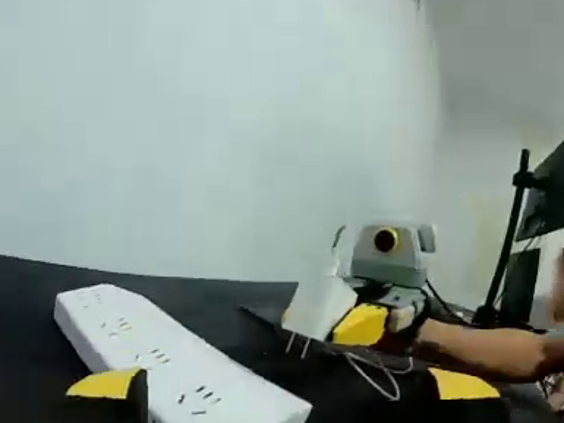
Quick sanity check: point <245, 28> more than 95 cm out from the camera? No.
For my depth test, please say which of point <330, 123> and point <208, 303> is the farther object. Point <330, 123>.
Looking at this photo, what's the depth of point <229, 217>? ~60.2 cm.
